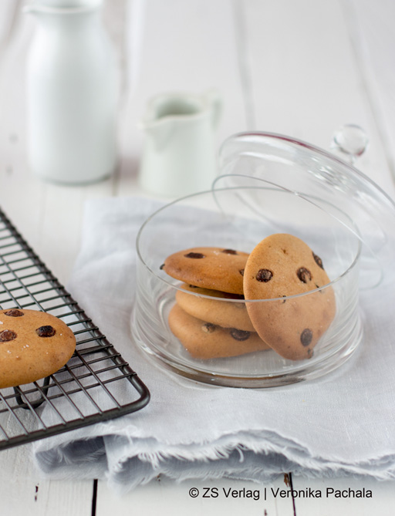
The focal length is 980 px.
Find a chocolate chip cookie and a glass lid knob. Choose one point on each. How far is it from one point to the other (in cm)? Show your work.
Chocolate chip cookie: pixel (285, 297), depth ≈ 53.3 cm
Glass lid knob: pixel (350, 141), depth ≈ 61.8 cm
Difference across the image ≈ 10.7 cm
Depth difference = 61.8 − 53.3 = 8.5 cm
Distance = √(difference across the image² + depth difference²) = √(10.7² + 8.5²) = 13.7 cm
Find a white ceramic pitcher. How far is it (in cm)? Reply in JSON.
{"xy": [180, 143], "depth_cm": 77.8}
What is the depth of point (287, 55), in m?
1.057
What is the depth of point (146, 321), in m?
0.594
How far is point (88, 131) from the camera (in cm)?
79.0
